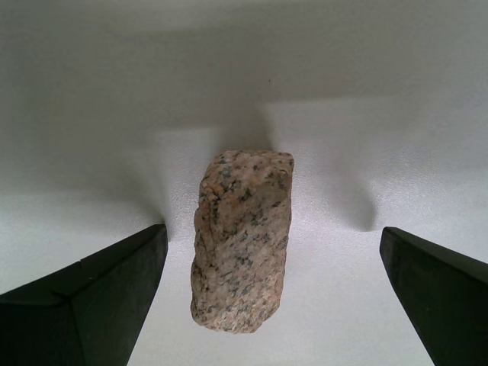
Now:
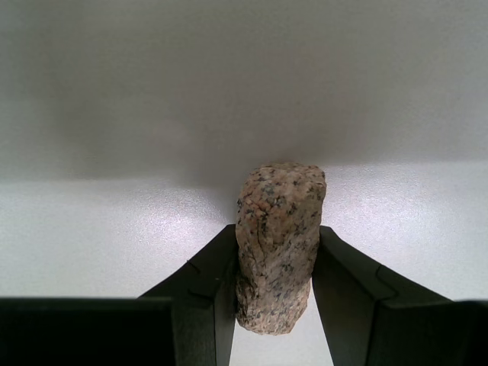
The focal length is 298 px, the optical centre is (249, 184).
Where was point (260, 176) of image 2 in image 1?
[222, 159]
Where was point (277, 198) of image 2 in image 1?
[233, 182]
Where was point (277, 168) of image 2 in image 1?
[244, 152]
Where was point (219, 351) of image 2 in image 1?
on the gripper
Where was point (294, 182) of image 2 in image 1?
[254, 167]
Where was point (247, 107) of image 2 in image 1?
[216, 85]
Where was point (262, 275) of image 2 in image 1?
[212, 266]
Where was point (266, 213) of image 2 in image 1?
[218, 198]
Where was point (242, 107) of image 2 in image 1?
[211, 85]
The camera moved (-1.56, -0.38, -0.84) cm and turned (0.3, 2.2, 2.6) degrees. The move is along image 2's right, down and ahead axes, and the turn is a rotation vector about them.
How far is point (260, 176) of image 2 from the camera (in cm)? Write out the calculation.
Same point in image 1: (222, 159)
Lens distortion: small
Without the rotation = (222, 159) rotated by (-0.3, -2.2, -2.6) degrees = (209, 162)
Shift in x = 209 − 260 = -51 px
Pixels from centre = 209 − 249 = -40 px
Depth = (focal length × move right − pixels from centre × move ahead) / shift = (298 × (-1.56) − (-40) × (-0.84)) / (-51) = (-464.88 − 33.6) / (-51) = -498.48 / (-51) = 9.8 cm
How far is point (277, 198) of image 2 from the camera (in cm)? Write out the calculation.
Same point in image 1: (233, 182)
Lens distortion: small
Without the rotation = (233, 182) rotated by (-0.3, -2.2, -2.6) degrees = (221, 185)
Shift in x = 221 − 277 = -56 px
Pixels from centre = 221 − 249 = -28 px
Depth = (focal length × move right − pixels from centre × move ahead) / shift = (298 × (-1.56) − (-28) × (-0.84)) / (-56) = (-464.88 − 23.52) / (-56) = -488.4 / (-56) = 8.7 cm
